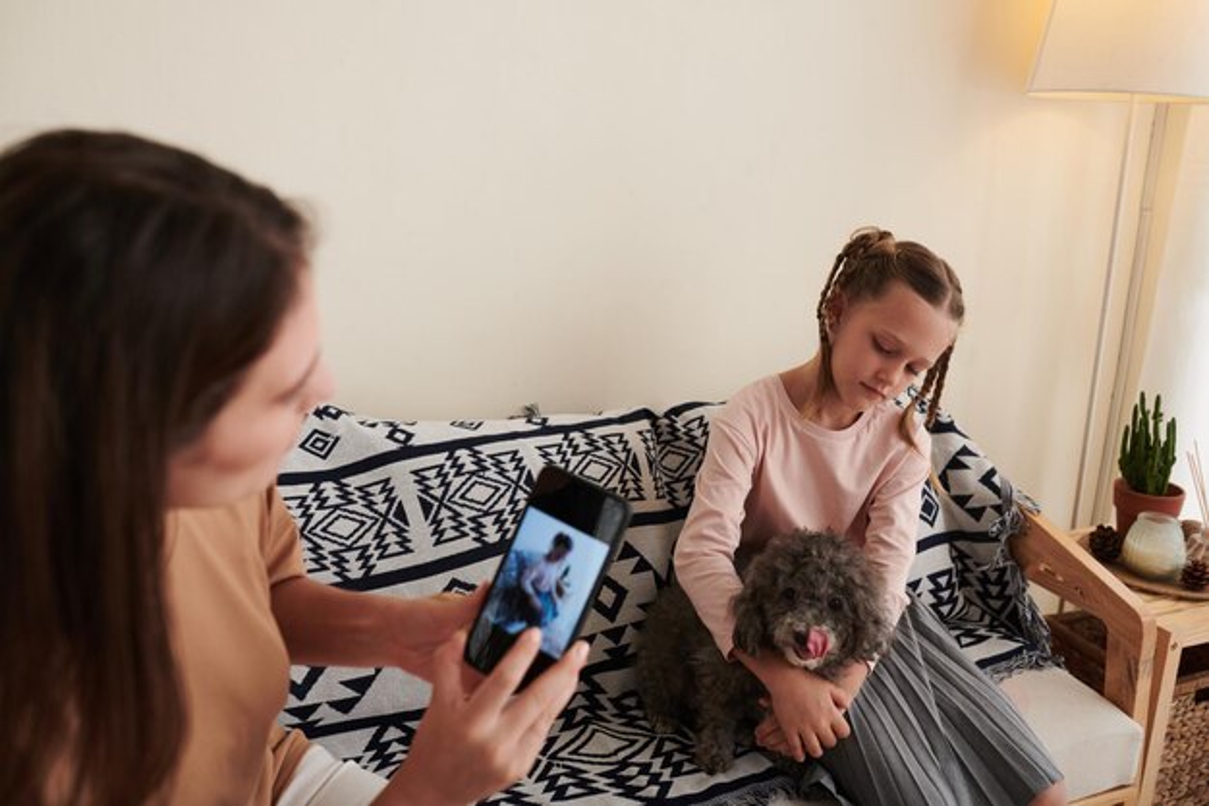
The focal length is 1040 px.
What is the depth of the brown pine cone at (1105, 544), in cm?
202.9
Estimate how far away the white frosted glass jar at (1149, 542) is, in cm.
194.0
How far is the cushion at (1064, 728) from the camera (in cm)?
165.2
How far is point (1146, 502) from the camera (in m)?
2.078
